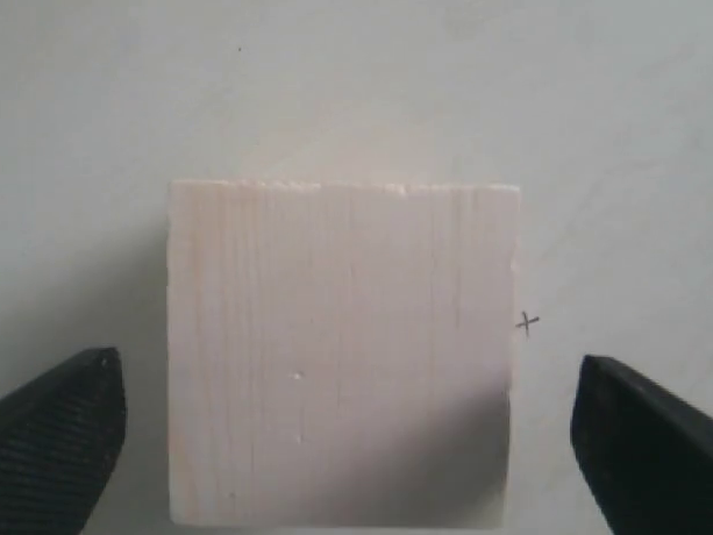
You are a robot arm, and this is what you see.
(1) Less than 2 inches between the lens and the surface at (252, 337)?
Solution: Nope.
(2) Which lies at a shorter distance from the camera: the surface at (141, 427) or the surface at (630, 384)? Answer in a sentence.
Solution: The surface at (630, 384) is nearer.
(3) What depth would a depth sensor at the camera report for the surface at (369, 195)? Use inches. Answer in a sentence.
Solution: It's 5.1 inches away.
(4) Quick one: depth of the surface at (186, 143)? Use inches. Answer in a sentence.
Solution: The camera is 8.1 inches from the surface at (186, 143).
(5) How much distance separates the camera from the surface at (258, 229)? Use inches. Tell me briefly.
Solution: Roughly 5.1 inches.
(6) please estimate depth for the surface at (564, 354)
Use inches. Answer in a sentence.
Solution: I'd say 8.6 inches.
(7) What is the true 3D distance from the surface at (630, 384) to the surface at (258, 229)? Use inches. Tell me briefly.
Solution: approx 3.2 inches
